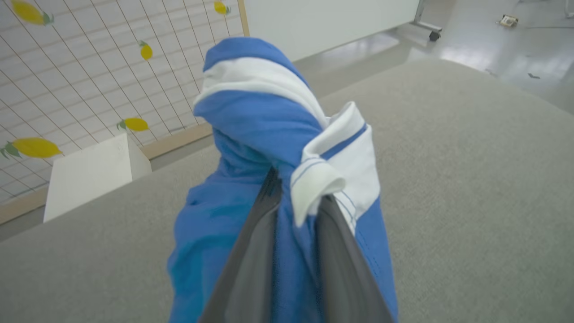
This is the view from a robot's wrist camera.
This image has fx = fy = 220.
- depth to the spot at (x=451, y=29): 138.2 cm
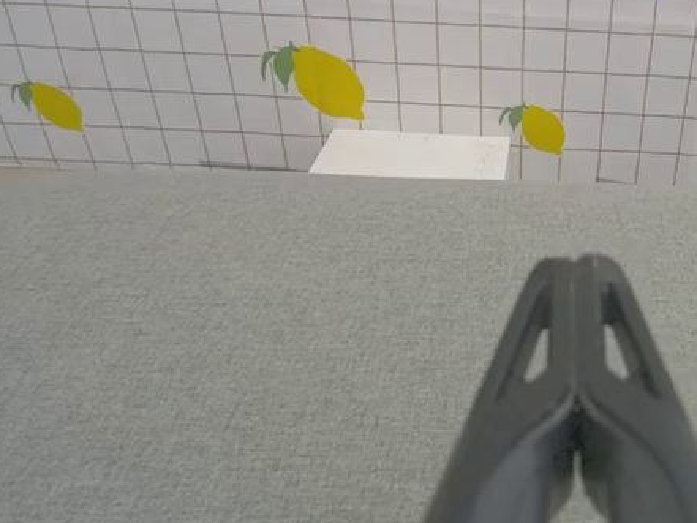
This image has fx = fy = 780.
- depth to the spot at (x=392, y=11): 87.5 cm
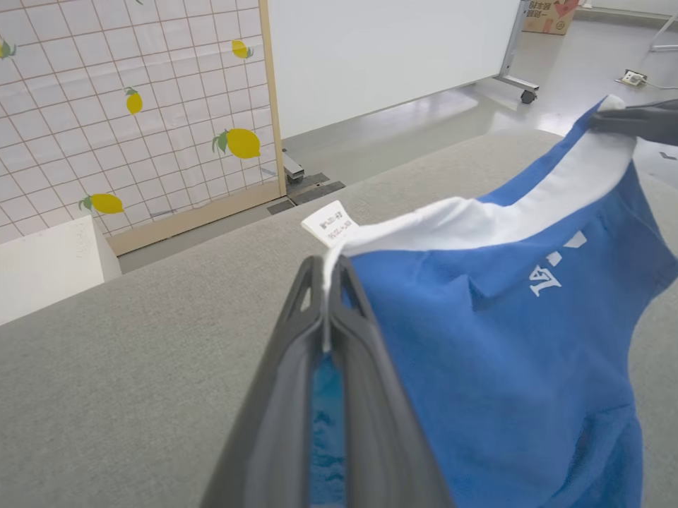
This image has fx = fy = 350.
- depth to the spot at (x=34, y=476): 20.9 cm
